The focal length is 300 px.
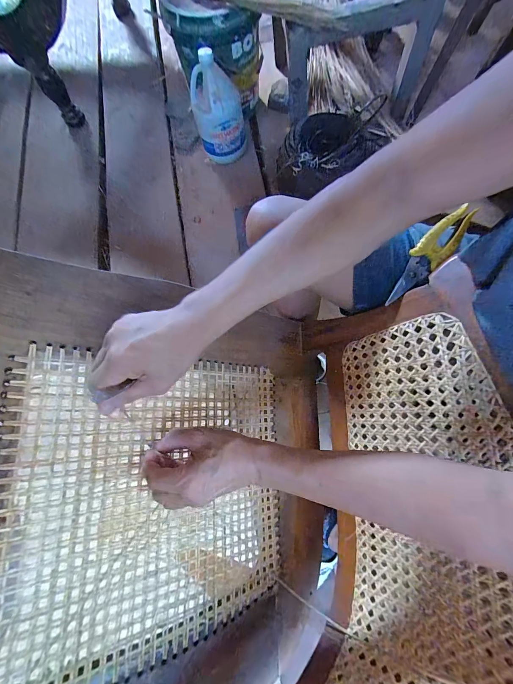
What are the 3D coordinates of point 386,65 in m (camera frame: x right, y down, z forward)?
(0.458, -0.975, 1.052)

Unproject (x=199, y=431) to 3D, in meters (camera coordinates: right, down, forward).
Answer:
(-0.065, 0.101, 0.338)

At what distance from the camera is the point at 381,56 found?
41.01 inches

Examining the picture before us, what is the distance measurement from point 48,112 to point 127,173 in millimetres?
380

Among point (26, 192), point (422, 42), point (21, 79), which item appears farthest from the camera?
point (26, 192)

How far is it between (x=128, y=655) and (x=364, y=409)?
0.39 metres

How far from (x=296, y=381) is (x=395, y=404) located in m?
0.17

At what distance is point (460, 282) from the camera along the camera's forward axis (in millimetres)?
371

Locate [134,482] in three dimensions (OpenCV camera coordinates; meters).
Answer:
(-0.137, 0.159, 0.336)

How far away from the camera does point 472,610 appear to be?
31.5 centimetres

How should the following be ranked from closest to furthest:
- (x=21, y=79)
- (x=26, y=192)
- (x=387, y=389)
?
(x=387, y=389)
(x=21, y=79)
(x=26, y=192)

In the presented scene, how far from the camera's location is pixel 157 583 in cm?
33.0

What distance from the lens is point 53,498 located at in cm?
28.9

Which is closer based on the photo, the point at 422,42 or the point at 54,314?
the point at 54,314

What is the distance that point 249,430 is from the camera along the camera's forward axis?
0.45 m

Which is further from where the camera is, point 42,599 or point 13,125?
point 13,125

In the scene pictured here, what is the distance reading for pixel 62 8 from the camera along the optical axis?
86.9 centimetres

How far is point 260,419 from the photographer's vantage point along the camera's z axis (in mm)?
470

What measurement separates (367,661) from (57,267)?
22.58 inches

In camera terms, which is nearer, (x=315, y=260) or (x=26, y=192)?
(x=315, y=260)

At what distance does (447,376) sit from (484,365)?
40mm

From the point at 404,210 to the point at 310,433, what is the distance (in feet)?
1.27

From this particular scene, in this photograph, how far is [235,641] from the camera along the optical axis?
14.82 inches
